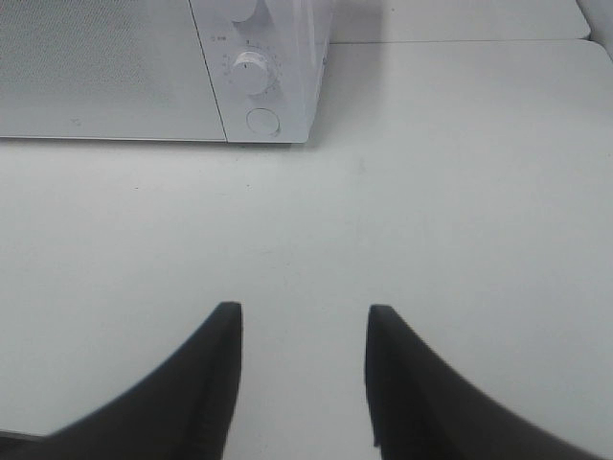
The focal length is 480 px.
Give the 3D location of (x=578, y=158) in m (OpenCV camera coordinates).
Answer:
(0.278, -0.055, 0.494)

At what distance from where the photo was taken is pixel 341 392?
13.99 inches

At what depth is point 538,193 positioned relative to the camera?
0.467m

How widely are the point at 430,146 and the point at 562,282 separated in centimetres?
19.7

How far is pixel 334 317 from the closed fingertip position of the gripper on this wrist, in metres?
0.282

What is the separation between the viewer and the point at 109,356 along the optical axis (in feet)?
1.276

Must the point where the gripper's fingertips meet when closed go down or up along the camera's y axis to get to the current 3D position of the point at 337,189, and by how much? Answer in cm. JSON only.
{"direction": "up", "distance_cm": 5.5}

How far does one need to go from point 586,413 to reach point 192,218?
1.204 feet

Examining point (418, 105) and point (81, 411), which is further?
point (418, 105)

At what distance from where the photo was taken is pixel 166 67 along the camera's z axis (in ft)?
1.538

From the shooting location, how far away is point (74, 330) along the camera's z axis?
409 mm

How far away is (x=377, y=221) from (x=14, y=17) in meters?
0.384

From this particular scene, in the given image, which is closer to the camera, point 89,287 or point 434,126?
point 89,287

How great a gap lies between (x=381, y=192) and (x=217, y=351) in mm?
406

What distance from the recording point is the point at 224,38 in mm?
439

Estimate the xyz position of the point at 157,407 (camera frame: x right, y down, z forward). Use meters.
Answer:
(-0.023, 0.030, 0.074)

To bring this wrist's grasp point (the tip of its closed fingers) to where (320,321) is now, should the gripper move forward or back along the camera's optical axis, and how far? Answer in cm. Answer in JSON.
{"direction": "forward", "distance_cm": 27.4}

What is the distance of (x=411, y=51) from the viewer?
660mm

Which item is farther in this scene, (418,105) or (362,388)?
(418,105)

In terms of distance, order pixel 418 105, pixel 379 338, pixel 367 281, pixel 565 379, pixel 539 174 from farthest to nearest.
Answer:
pixel 418 105, pixel 539 174, pixel 367 281, pixel 565 379, pixel 379 338

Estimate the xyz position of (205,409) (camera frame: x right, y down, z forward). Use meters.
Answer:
(-0.015, 0.030, 0.073)

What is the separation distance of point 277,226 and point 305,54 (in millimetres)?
173

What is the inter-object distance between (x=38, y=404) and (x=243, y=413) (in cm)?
36.9

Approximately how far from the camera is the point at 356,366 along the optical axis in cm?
36.7

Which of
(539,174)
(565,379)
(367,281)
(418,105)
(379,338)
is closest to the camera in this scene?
(379,338)

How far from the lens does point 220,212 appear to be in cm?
48.5

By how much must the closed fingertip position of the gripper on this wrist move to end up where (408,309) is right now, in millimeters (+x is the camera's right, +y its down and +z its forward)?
(83, 48, 275)
